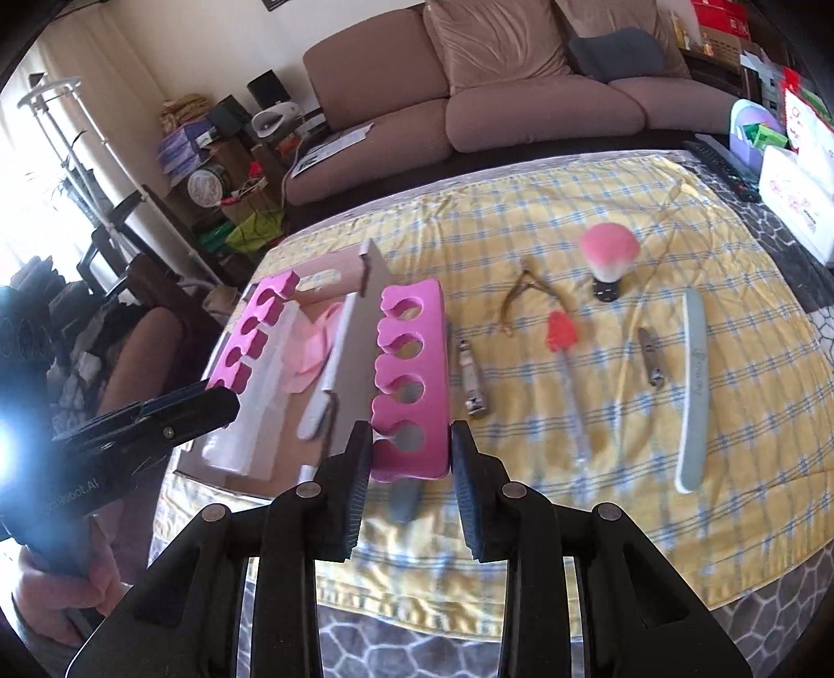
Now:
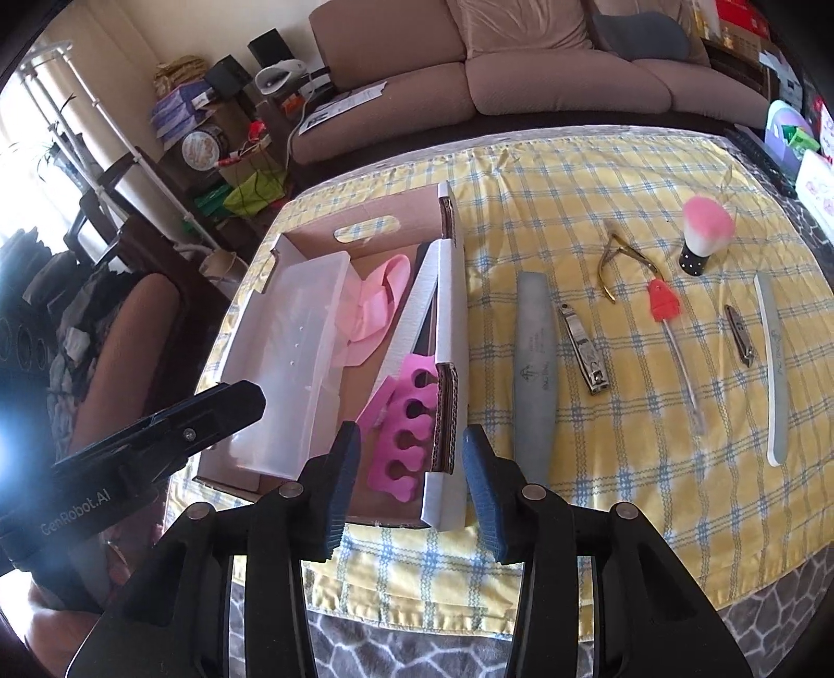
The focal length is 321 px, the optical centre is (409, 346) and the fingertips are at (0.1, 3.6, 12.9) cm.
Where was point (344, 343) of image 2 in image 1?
[292, 374]
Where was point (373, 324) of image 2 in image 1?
[312, 359]
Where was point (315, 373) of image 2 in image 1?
[262, 397]
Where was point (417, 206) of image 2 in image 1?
[352, 260]
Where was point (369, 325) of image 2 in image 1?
[309, 360]
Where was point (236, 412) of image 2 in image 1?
[210, 415]
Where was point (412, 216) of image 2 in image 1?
[349, 269]
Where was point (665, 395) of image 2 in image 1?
[548, 420]
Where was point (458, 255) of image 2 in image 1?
[368, 304]
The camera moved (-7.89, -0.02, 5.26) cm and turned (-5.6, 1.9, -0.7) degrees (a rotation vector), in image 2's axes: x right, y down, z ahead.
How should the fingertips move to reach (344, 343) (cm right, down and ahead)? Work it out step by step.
Same point in image 1: (292, 374)
Lens distortion: too large to triangulate
Estimated depth ~ 25.6 cm
Right of the camera = (x - centre x) * depth / focal length = (344 - 409) * 25.6 / 321 = -5.2 cm
Down from the camera = (y - centre y) * depth / focal length = (343 - 346) * 25.6 / 321 = -0.2 cm
From the fingertips = (right, down, depth) - fingertips = (-5.2, -0.2, 25.6) - (0.1, 3.6, 12.9) = (-5.3, -3.8, 12.7) cm
Between the fingers? no
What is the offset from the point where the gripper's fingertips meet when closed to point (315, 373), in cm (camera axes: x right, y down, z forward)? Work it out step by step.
Same point in image 1: (262, 397)
Lens distortion: too large to triangulate
Estimated depth ~ 21.3 cm
Right of the camera ~ -6.4 cm
Down from the camera ~ 1.8 cm
From the fingertips = (right, down, depth) - fingertips = (-6.4, 1.8, 21.3) - (0.1, 3.6, 12.9) = (-6.5, -1.8, 8.4) cm
Between the fingers? no
